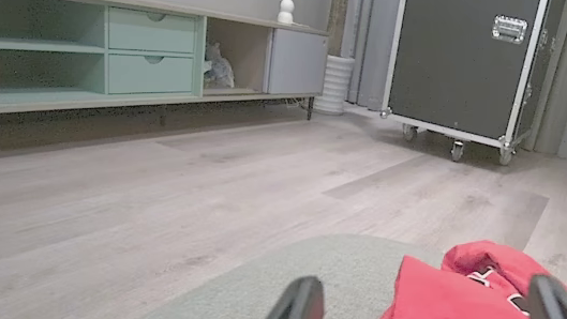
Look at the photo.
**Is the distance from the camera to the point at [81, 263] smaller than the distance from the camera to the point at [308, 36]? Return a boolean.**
true

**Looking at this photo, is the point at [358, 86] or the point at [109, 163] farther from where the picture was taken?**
The point at [358, 86], by depth.

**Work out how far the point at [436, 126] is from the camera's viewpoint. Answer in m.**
Around 2.72m.

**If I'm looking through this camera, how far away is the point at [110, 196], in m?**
That's 1.60m.

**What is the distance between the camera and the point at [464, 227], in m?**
About 1.68m.

